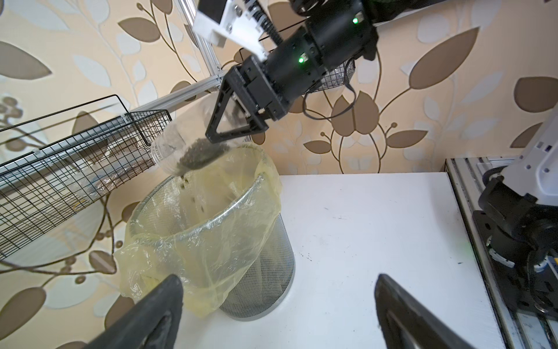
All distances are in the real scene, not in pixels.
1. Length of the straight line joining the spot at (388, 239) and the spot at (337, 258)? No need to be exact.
12cm
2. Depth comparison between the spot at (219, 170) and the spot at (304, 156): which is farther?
the spot at (304, 156)
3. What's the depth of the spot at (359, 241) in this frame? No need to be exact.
48cm
